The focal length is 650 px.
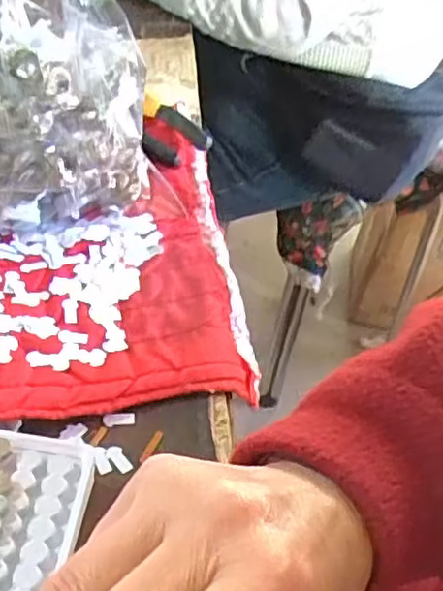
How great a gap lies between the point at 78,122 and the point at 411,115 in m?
0.537

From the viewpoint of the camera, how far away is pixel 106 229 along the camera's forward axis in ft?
1.507

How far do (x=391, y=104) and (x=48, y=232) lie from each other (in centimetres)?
53.0

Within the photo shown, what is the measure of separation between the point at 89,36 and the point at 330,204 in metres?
0.613

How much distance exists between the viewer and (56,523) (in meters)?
0.279

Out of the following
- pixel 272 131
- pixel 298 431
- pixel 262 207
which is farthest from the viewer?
pixel 262 207

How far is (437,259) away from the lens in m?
1.282

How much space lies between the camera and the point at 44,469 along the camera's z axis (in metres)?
0.301

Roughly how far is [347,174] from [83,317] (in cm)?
57.0

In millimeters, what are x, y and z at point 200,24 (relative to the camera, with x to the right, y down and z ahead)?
(-26, -266, 726)

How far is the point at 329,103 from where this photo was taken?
83.5cm

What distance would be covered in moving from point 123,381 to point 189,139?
9.36 inches

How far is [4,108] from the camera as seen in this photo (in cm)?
39.4

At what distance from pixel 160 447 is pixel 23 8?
1.074ft

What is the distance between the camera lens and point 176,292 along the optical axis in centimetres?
42.3

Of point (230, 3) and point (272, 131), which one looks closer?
point (230, 3)

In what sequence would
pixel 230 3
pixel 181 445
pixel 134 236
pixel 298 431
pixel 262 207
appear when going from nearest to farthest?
1. pixel 298 431
2. pixel 181 445
3. pixel 134 236
4. pixel 230 3
5. pixel 262 207

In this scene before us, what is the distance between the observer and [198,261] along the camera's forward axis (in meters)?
0.443

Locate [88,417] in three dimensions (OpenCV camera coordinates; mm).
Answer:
(-73, 66, 349)

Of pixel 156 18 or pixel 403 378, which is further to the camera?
pixel 156 18

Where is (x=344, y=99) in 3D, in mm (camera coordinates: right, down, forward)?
(137, -218, 834)

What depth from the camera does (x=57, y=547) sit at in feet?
0.896
